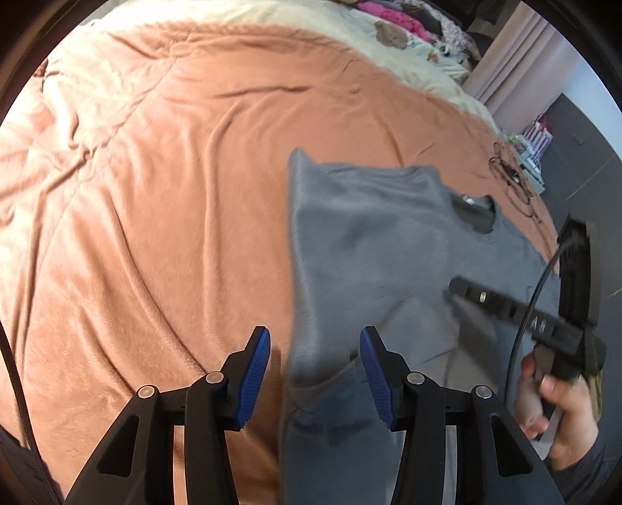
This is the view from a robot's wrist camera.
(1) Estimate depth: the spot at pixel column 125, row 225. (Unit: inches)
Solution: 6.1 in
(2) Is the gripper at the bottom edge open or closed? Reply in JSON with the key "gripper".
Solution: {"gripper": "open"}
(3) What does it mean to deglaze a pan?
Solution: Loosening browned bits with liquid
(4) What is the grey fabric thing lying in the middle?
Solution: It is a grey long garment, which looks like a sweatshirt or similar top.
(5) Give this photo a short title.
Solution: Grey Top Laid on a Bed
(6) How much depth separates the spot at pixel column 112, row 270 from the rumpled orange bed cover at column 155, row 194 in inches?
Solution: 1.6 in
